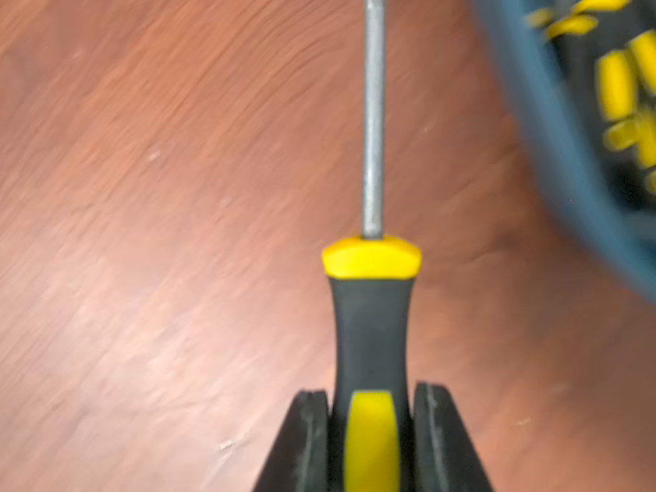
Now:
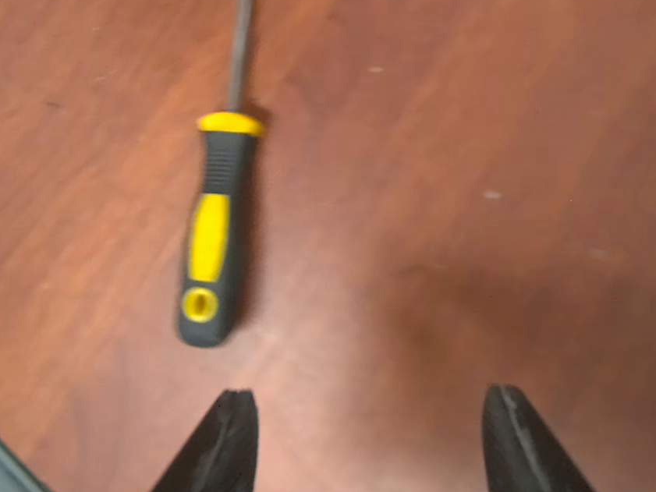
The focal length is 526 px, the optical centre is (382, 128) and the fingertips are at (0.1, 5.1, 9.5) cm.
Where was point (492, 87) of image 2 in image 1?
[166, 76]
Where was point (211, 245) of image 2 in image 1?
out of view
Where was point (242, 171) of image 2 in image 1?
out of view
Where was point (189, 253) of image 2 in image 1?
out of view
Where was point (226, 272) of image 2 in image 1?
out of view
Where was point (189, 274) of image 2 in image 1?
out of view
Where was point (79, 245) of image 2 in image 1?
out of view
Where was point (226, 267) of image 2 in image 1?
out of view
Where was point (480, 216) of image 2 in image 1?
[142, 170]
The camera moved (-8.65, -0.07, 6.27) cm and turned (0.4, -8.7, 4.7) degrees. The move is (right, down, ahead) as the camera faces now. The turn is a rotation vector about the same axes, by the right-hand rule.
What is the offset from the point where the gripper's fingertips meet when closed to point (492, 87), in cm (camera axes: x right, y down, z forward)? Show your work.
Match in image 1: (166, 76)
Lens distortion: small
Corrected for the turn = (166, 76) rotated by (-0.4, 8.7, -4.7) degrees = (251, 96)
Disparity in x = 251 − 492 = -241 px
Pixels from centre = 251 − 382 = -131 px
Depth = (focal length × move right − pixels from centre × move ahead) / disparity = (526 × (-8.65) − (-131) × 6.27) / (-241) = (-4549.9 − (-821.37)) / (-241) = -3728.53 / (-241) = 15.5 cm
Right of the camera = (x − centre x) × depth / focal length = (492 − 382) × 15.5 / 526 = 3.2 cm
Down from the camera = (y − centre y) × depth / focal length = (87 − 128) × 15.5 / 526 = -1.2 cm
From the fingertips = (right, down, depth) − fingertips = (3.2, -1.2, 15.5) − (0.1, 5.1, 9.5) = (3.1, -6.3, 6.0) cm
Between the fingers? no
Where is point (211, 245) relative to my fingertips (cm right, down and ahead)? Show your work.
Match in image 1: out of view, so can't triangulate
Estimated depth ≈ 14.7 cm
Right of the camera ≈ -4.8 cm
Down from the camera ≈ 3.1 cm
From the fingertips = (right, down, depth) − fingertips = (-4.8, 3.1, 14.7) − (0.1, 5.1, 9.5) = (-4.9, -2.0, 5.2) cm
Between the fingers? no
